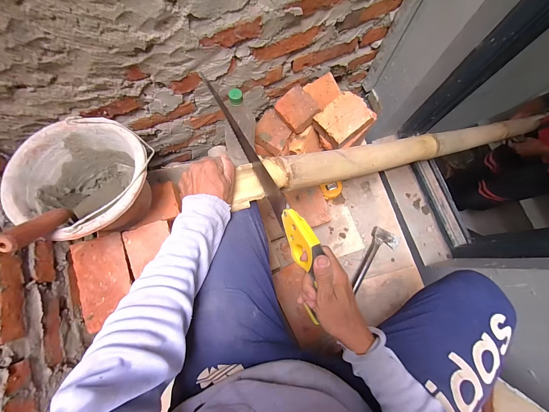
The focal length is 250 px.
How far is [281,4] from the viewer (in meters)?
0.474

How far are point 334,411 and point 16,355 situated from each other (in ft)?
1.810

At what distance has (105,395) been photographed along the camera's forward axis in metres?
0.207

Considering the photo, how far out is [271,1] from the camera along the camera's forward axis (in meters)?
0.463

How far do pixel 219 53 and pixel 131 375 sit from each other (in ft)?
1.846

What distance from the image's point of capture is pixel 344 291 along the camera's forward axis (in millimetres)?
325

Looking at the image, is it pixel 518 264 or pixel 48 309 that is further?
pixel 518 264

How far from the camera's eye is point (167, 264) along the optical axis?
1.052 feet

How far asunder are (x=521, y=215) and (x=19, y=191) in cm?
219.3

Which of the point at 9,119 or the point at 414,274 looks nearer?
the point at 9,119

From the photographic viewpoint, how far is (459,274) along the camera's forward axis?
451 mm

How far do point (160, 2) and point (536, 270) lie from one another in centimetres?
86.4

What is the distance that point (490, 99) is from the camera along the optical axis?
4.667 ft

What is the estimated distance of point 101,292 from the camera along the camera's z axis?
1.663 ft

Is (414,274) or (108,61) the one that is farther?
(414,274)

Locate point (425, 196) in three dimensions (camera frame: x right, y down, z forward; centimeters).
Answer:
(53.8, -3.3, 87.9)

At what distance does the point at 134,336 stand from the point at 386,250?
24.75 inches

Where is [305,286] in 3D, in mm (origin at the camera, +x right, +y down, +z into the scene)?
(46, 119, 364)

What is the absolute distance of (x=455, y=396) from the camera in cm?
35.0

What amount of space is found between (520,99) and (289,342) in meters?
1.762

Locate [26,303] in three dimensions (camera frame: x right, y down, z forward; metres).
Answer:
(-0.481, 0.190, 0.480)

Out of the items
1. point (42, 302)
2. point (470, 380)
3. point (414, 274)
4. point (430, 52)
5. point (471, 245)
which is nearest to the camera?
point (470, 380)

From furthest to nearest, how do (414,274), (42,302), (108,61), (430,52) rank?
(414,274) → (430,52) → (42,302) → (108,61)
